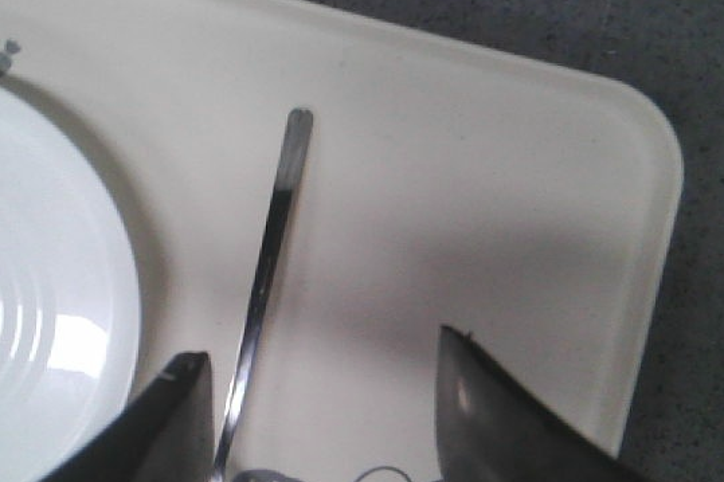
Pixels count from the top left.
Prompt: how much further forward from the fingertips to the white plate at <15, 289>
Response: About 11.6 centimeters.

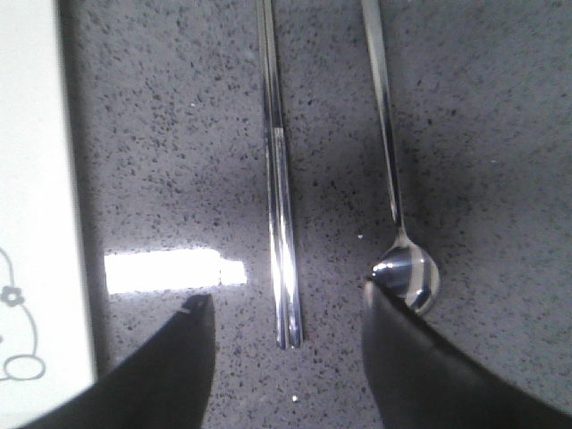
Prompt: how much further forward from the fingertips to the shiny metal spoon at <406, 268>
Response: About 10.8 centimeters.

